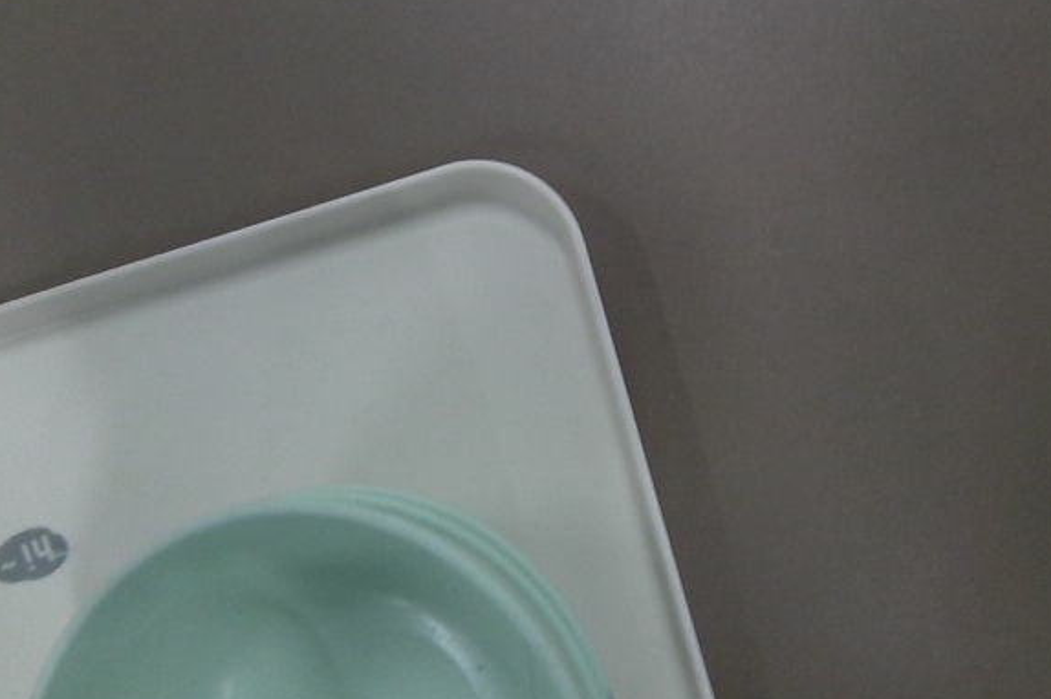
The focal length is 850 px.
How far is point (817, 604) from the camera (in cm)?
25.0
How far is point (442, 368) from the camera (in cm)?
26.5
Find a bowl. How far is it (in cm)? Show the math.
Position in the image: (335, 617)
Opposite edges: (79, 619), (575, 619)
Size in pixels = 575 - 79 = 496 px
Actual size: about 12.8 cm
Distance from the camera = focal length * actual size / size in pixels = 850 * 12.8 / 496 = 21.9 cm
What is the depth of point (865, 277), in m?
0.255
